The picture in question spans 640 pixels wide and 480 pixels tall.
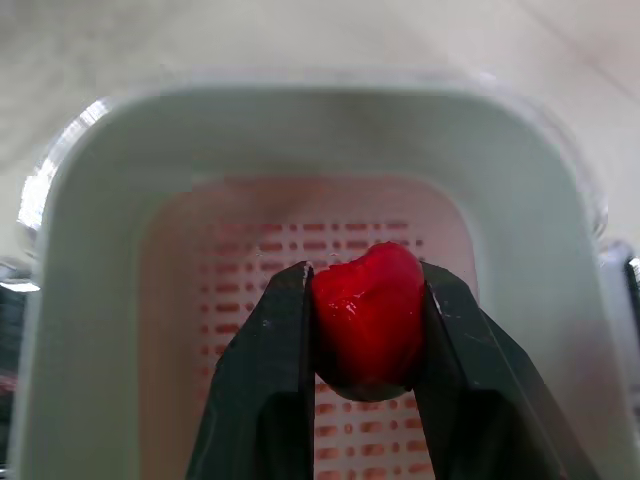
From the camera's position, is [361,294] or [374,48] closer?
[361,294]

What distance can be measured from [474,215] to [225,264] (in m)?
0.102

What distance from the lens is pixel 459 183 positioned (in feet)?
0.536

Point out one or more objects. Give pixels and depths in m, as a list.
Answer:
- plucked red cherry [366, 322]: 0.070 m
- pale green colander [230, 300]: 0.150 m

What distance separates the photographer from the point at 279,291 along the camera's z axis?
7.4 cm

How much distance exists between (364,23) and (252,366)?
0.181 meters

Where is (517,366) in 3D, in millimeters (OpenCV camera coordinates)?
(30, 19, 60)

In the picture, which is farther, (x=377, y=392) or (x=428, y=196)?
(x=428, y=196)

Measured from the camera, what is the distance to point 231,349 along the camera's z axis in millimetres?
63

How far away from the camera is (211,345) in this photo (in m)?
0.146

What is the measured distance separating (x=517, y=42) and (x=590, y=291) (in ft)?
0.468

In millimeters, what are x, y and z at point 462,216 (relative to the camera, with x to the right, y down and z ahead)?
(58, -10, 162)

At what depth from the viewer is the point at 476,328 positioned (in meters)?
0.064

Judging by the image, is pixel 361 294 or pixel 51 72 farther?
pixel 51 72

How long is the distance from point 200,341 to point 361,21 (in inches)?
6.40

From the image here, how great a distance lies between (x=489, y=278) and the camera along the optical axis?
15.4 cm

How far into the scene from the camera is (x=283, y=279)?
7.8 centimetres

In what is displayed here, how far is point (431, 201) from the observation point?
0.162 metres
